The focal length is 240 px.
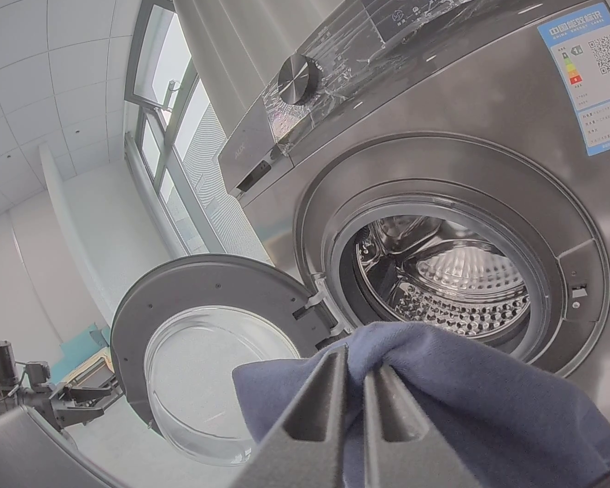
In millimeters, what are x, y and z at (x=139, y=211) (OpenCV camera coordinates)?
(-2613, -456, 3414)

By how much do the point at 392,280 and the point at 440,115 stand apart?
540 millimetres

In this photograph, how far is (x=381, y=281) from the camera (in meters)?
0.603

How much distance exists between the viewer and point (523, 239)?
177 mm

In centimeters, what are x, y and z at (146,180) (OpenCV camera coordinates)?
(-252.2, -93.2, 339.3)

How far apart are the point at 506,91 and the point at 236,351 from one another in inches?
20.34

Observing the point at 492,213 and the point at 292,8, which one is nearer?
the point at 492,213

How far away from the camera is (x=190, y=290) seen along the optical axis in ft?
1.326

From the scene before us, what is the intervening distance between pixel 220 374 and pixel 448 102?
539mm

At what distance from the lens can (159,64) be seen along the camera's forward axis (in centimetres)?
198.8

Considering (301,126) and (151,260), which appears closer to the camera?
(301,126)

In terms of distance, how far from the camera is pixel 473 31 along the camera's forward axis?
115 millimetres

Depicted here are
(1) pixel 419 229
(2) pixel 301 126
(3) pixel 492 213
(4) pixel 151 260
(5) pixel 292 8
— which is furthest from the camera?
(4) pixel 151 260

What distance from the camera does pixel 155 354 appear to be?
1.313 ft

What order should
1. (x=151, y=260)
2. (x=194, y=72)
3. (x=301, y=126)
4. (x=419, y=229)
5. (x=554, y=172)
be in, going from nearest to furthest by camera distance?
(x=554, y=172)
(x=301, y=126)
(x=419, y=229)
(x=194, y=72)
(x=151, y=260)

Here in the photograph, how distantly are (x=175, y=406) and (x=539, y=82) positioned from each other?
702 mm

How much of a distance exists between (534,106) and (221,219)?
8.974 ft

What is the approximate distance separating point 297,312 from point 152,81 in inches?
127.86

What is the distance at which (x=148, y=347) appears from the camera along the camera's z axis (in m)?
0.398

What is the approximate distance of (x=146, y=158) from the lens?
3.308 metres

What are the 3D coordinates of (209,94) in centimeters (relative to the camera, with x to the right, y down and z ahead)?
(-59.3, -86.0, 122.5)

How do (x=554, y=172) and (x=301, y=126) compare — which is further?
(x=301, y=126)

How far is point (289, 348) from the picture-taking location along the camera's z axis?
433 millimetres
